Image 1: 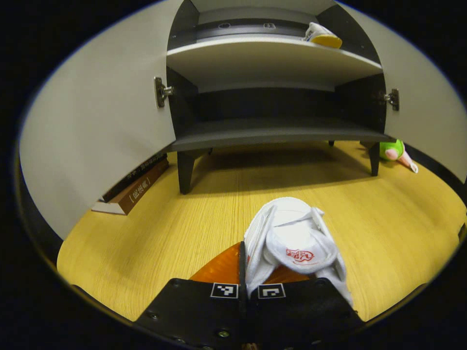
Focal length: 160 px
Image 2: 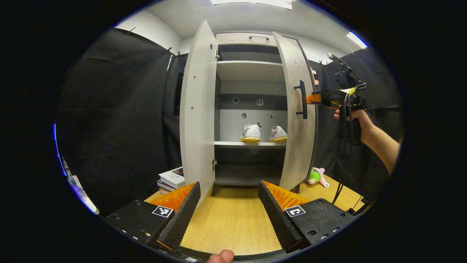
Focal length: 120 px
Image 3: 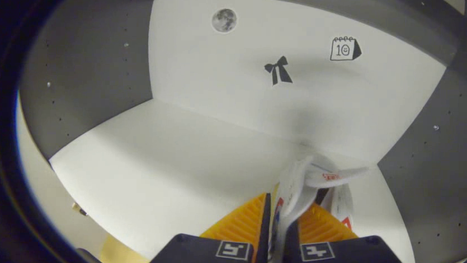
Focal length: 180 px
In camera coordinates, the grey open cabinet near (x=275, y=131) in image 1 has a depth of 243 mm.
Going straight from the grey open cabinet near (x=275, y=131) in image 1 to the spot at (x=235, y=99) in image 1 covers 251 mm.
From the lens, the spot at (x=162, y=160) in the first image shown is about 446 mm away.
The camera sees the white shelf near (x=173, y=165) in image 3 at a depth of 223 mm.
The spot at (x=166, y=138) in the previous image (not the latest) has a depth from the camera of 970 mm.
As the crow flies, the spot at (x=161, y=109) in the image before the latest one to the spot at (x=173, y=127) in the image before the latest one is 220 mm.
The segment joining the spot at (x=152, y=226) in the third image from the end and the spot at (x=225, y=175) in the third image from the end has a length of 215 mm.
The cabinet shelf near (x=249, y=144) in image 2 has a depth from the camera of 477 mm.
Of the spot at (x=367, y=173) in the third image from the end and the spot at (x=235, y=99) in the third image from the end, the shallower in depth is the spot at (x=367, y=173) in the third image from the end.
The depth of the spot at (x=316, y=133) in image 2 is 460 mm.
